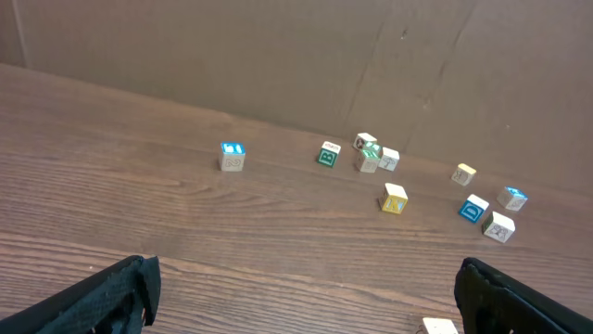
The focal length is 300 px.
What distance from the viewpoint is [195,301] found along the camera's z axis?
254 millimetres

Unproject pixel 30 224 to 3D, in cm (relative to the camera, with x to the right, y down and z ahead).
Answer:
(-25.0, 5.2, 27.7)

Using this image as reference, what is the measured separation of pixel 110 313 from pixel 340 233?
0.320 metres

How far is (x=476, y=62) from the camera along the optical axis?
567 millimetres

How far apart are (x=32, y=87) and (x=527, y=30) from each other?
0.867 meters

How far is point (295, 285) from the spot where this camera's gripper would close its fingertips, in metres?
0.215

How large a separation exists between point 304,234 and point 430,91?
41.6 cm

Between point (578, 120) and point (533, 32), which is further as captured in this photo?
point (578, 120)

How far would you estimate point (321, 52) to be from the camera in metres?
0.557

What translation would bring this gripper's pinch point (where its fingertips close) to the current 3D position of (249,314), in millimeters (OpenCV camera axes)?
(-41, 92, 162)

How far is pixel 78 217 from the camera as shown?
0.976ft

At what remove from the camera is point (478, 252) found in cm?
41.6

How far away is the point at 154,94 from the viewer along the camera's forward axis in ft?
1.966

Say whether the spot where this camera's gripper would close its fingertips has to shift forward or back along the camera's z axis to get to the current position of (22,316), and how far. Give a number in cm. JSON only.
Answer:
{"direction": "back", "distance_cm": 3.3}

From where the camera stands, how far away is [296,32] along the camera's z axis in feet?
1.774

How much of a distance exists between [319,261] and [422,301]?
117mm

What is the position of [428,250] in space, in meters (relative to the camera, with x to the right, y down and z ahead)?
(0.171, 0.108, 0.394)

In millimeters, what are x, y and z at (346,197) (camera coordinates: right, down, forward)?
(72, 44, 452)

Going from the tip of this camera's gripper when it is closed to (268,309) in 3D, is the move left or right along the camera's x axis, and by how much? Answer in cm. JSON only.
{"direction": "left", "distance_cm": 2.5}

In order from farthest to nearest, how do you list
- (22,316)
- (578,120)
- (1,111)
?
(578,120)
(1,111)
(22,316)

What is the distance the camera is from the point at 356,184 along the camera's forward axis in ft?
1.612

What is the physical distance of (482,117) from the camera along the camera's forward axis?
0.622 metres

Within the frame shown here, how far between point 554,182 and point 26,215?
961 millimetres

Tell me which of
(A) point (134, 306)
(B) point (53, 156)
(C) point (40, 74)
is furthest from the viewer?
(C) point (40, 74)

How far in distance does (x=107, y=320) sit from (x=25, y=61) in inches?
28.36

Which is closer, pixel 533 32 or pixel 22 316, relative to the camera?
pixel 22 316

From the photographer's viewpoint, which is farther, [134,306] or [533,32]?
[533,32]
